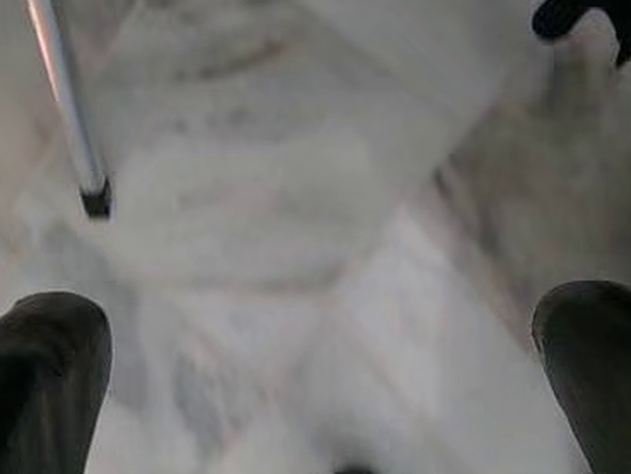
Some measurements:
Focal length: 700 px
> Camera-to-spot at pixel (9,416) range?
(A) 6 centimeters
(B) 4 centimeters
A
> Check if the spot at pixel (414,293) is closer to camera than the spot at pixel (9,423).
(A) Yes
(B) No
B
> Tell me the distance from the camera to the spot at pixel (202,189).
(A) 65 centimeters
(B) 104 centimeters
A
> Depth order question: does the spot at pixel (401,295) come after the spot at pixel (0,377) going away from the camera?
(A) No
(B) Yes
B
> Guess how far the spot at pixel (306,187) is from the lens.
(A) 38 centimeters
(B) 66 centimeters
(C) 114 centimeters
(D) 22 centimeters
B
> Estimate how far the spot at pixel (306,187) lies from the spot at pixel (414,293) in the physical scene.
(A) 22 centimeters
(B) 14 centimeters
B
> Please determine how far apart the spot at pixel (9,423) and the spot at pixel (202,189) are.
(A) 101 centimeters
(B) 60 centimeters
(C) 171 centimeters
B
